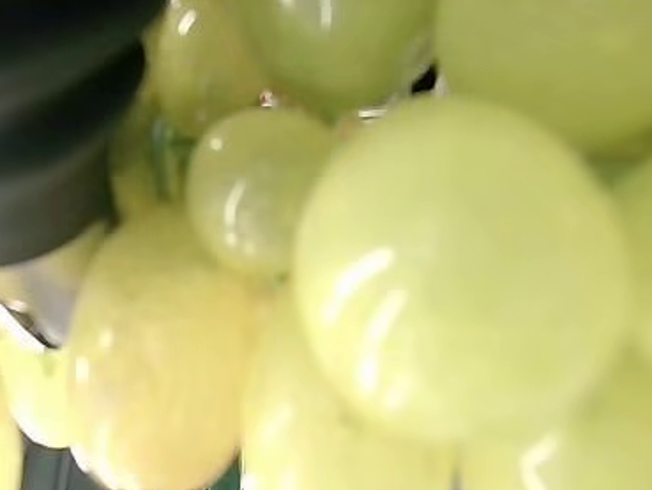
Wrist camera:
Pixel x=23, y=255 lies at roughly 71 millimetres from the camera.
Along the camera's viewing axis, pixel x=502, y=92 is 73 millimetres out.
The distance of pixel x=304, y=186 from pixel x=295, y=306 is about 17 millimetres.
